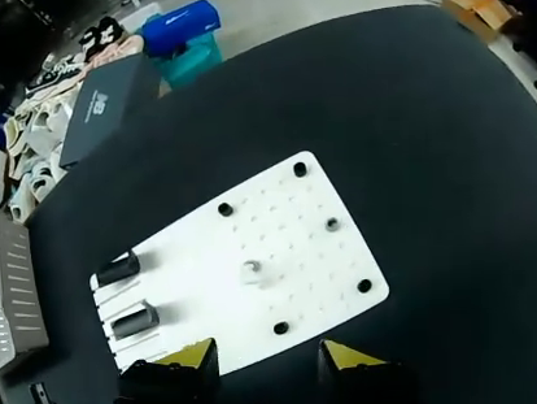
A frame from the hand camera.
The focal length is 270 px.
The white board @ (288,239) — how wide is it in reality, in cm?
about 16.0 centimeters
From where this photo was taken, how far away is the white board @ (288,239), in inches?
about 9.7 inches
